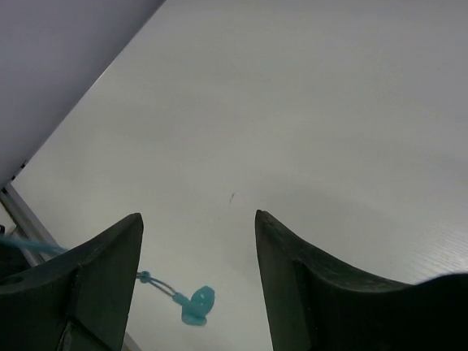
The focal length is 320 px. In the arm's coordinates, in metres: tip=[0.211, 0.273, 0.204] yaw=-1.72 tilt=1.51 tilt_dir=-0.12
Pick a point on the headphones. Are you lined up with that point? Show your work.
Headphones: pixel (197, 306)
Going straight down, the gripper lands at: (295, 308)
Gap right in the image ≈ -0.096 m
Gap up in the image ≈ 0.014 m
Image right, in the arm's axes = (cos(yaw), sin(yaw)) = (cos(-1.72), sin(-1.72)) = (-0.149, -0.989)
Image up, in the arm's axes = (-sin(yaw), cos(yaw)) = (0.989, -0.149)
Move = gap right * image right + gap up * image up = -0.096 * (-0.149, -0.989) + 0.014 * (0.989, -0.149) = (0.028, 0.093) m
New position = tip + move = (0.211, 0.273) + (0.028, 0.093) = (0.239, 0.366) m
Distance to move = sqrt(0.028^2 + 0.093^2) = 0.097 m
Lined up (within 0.02 m)? 0.097 >= 0.02, so no
